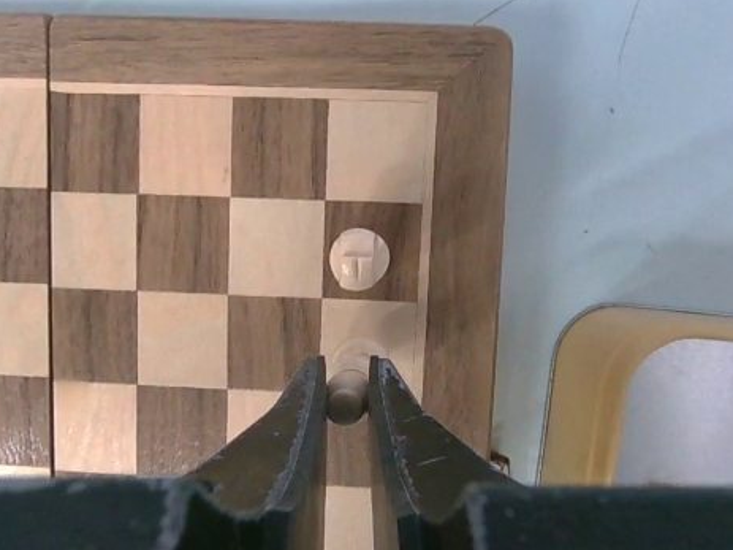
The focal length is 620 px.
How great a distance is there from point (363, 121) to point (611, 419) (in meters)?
0.111

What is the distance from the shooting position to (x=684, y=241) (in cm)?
21.3

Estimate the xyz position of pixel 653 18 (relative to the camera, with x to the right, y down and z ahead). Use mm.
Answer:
(95, -85, 209)

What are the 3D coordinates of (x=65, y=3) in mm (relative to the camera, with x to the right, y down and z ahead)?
(-104, -94, 214)

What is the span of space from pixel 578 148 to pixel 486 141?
0.138 feet

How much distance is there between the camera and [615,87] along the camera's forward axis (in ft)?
0.691

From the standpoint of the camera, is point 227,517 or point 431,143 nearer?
point 227,517

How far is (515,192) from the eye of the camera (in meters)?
0.214

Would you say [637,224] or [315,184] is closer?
[315,184]

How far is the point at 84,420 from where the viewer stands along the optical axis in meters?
0.198

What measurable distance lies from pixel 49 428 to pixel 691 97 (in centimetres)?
23.9

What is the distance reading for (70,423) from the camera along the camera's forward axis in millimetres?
198

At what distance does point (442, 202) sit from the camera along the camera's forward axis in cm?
19.1

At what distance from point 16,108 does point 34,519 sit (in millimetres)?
196

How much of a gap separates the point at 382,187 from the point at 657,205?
0.097 meters

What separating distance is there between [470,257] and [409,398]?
0.087 metres

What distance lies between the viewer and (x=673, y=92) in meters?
0.210

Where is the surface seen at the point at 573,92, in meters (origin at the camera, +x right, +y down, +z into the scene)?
(0.069, -0.061, 0.211)

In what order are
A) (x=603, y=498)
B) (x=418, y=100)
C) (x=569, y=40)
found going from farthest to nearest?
(x=569, y=40)
(x=418, y=100)
(x=603, y=498)

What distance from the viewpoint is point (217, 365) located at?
0.196 metres

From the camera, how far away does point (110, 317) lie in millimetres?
196

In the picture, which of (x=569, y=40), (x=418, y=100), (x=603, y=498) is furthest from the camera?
(x=569, y=40)

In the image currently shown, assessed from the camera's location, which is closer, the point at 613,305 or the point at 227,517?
the point at 227,517
